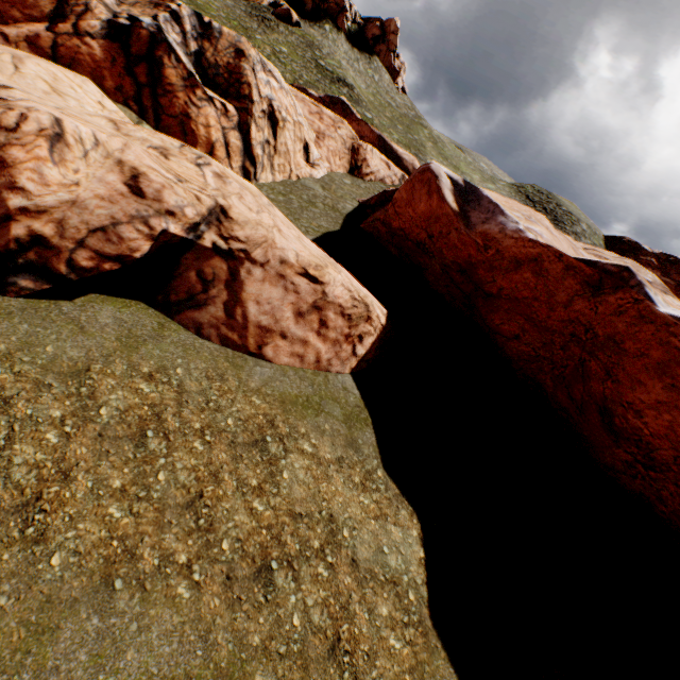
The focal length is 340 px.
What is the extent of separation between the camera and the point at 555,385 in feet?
52.1

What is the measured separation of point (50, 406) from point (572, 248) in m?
24.2

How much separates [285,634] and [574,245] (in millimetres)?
23205

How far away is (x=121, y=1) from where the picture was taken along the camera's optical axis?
1728 centimetres

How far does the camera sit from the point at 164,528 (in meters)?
7.25

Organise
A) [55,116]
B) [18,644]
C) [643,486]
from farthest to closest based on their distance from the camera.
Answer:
[643,486] > [55,116] > [18,644]

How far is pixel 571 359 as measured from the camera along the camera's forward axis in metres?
15.0

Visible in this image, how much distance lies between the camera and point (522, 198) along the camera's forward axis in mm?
52625

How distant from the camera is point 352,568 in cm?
828

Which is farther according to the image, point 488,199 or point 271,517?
point 488,199

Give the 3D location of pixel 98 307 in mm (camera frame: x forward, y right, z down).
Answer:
(9820, -6982, -936)

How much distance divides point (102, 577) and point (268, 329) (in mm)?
7450

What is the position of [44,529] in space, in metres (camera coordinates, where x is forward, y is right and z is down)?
(6.40, -5.57, 3.57)

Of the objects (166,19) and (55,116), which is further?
(166,19)

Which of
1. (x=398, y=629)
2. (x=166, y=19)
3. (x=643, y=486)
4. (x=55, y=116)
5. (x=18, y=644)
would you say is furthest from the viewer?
(x=166, y=19)

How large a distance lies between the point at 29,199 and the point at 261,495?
9.45m

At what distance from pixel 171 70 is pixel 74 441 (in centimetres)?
1800

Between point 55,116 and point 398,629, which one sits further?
point 55,116

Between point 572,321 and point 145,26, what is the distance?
23804mm

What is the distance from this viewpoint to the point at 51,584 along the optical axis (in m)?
5.98

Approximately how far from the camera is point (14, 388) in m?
7.62

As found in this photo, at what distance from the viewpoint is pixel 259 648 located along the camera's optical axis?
6.62 meters

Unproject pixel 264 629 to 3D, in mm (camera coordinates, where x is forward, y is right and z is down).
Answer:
(6836, -1527, 5821)
